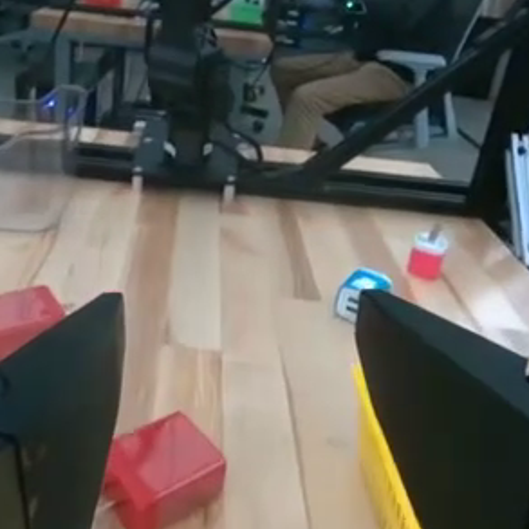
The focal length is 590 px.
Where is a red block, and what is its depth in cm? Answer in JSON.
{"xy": [165, 461], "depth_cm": 30.5}
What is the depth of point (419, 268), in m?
0.563
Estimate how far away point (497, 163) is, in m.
0.685
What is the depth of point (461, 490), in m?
0.073
